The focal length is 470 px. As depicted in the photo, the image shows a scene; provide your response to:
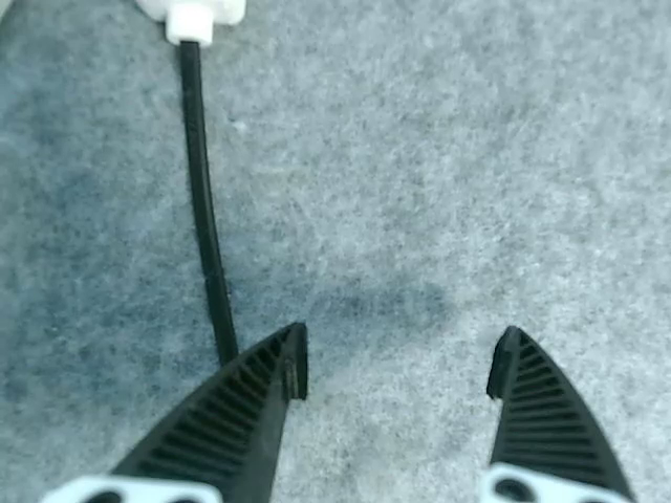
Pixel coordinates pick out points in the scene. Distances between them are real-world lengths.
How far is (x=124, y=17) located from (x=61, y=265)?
0.071 m

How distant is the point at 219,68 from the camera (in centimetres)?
13.4

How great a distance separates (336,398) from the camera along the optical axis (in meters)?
0.137

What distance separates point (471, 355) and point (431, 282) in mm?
25

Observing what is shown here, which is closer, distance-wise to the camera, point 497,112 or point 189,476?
point 189,476

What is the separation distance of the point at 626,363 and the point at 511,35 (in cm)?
10.4

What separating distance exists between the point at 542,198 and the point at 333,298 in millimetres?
68

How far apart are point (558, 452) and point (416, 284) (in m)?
0.062

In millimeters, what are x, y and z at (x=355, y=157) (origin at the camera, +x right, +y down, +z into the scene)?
(2, -28, 137)

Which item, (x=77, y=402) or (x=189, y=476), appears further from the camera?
(x=77, y=402)

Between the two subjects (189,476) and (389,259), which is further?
(389,259)

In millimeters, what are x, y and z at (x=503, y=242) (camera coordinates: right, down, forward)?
(46, -3, 140)

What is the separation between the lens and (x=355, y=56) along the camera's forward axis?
5.38 inches

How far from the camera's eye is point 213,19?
0.425 feet

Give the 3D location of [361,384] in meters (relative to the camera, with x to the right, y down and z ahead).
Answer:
(0.004, 0.038, 0.138)

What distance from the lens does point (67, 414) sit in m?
0.132

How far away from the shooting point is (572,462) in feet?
0.271

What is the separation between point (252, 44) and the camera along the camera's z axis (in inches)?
5.31

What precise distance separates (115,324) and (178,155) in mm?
50

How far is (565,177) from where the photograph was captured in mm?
140

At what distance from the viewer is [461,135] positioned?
139 millimetres
